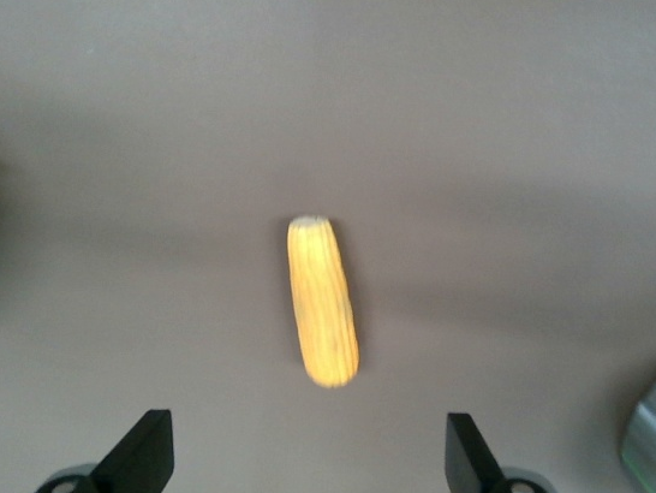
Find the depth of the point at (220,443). 50.2 cm
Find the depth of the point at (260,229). 41.8 cm
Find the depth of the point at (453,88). 36.5 cm
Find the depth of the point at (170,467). 15.4 cm
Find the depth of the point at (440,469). 49.0 cm
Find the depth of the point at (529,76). 35.7 cm
